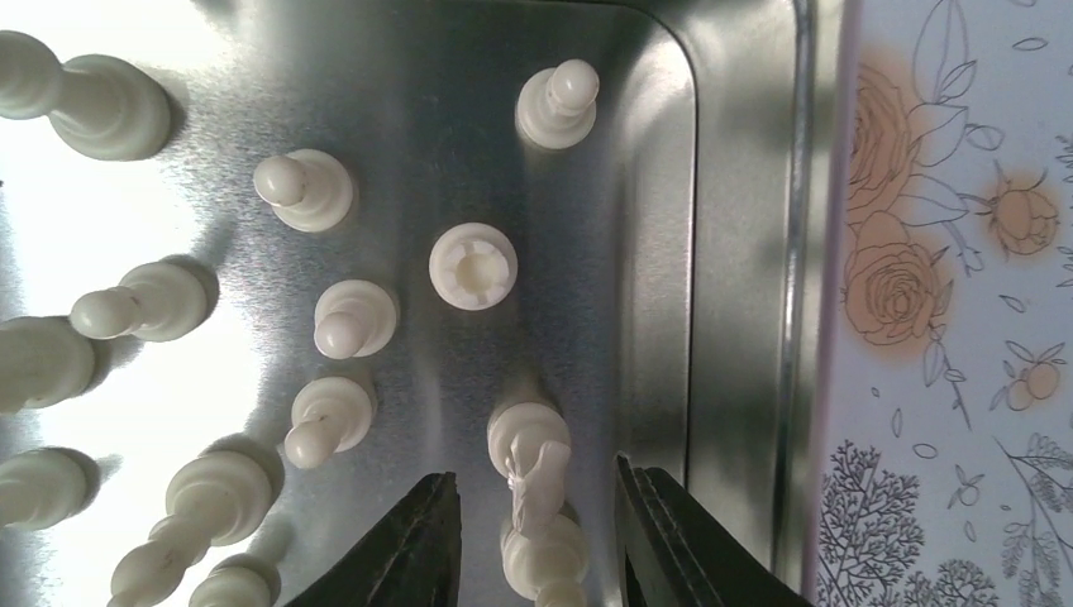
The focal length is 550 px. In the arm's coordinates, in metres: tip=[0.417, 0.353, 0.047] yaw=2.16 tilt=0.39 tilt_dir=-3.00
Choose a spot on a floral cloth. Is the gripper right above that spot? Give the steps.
Floral cloth: at (944, 521)
Where the gripper would land: (544, 485)
Gap right in the picture ≈ 0.115 m
Gap up in the picture ≈ -0.031 m
Picture right, in the arm's axes = (cos(yaw), sin(yaw)) = (cos(2.16), sin(2.16)) = (-0.556, 0.831)
Picture up, in the arm's axes = (-sin(yaw), cos(yaw)) = (-0.831, -0.556)
Move = gap right · picture right + gap up · picture up = 0.115 · (-0.556, 0.831) + (-0.031) · (-0.831, -0.556) = (-0.038, 0.113) m
Target = tip + move = (0.417, 0.353) + (-0.038, 0.113) = (0.379, 0.466) m
Length of the move = √((-0.038)² + 0.113²) = 0.119 m
Lined up (within 0.02 m)? 0.119 ≥ 0.02, so no
